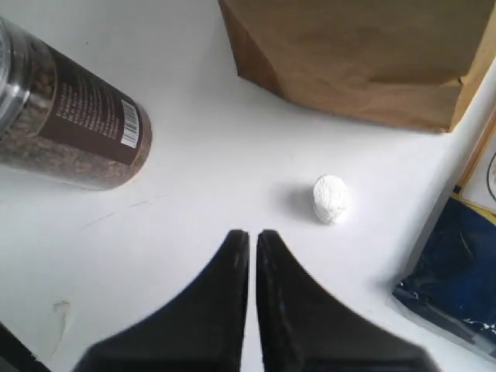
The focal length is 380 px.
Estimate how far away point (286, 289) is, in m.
0.08
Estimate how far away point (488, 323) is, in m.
0.18
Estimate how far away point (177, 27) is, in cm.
29.7
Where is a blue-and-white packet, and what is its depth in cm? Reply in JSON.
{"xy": [449, 287], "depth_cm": 19.0}
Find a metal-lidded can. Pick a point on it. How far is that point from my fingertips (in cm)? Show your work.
Where the fingertips would meet: pixel (252, 277), depth: about 12.0 cm
Metal-lidded can: pixel (70, 124), depth: about 20.7 cm
Forward = object depth - fingertip depth = 20.7 - 12.0 = 8.7 cm
Right of the fingertips: about -9.7 cm
Down from the fingertips: about -5.8 cm
Distance = sqrt(forward^2 + right^2 + down^2) = sqrt(8.7^2 + (-9.7)^2 + (-5.8)^2) = 14.3 cm
